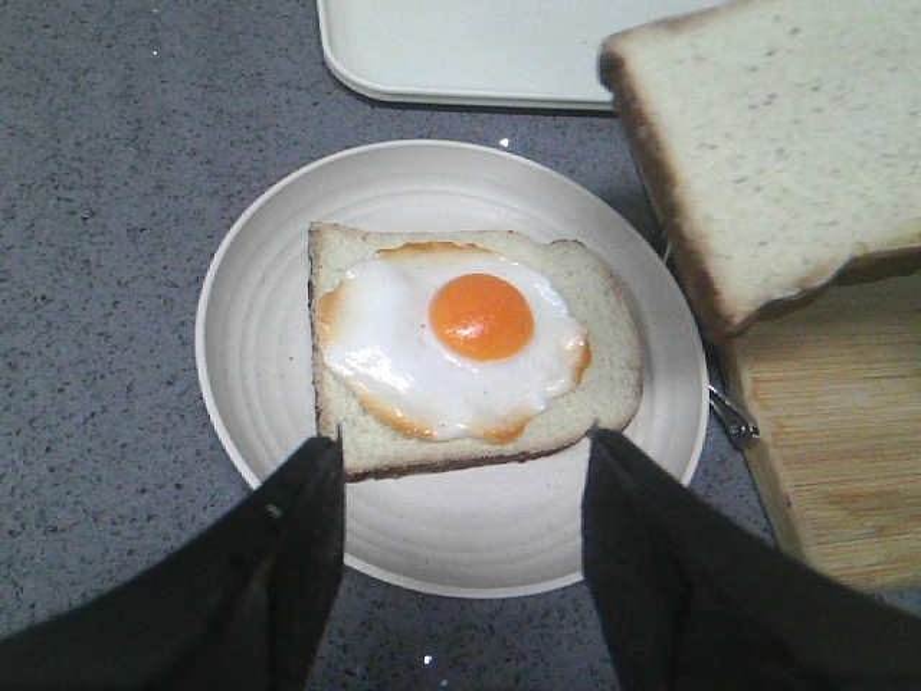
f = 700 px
<question>Can I get the width of the bread at x=606, y=399, in centimetres?</question>
<answer>From the image, the width of the bread at x=606, y=399 is estimated at 13.5 centimeters.</answer>
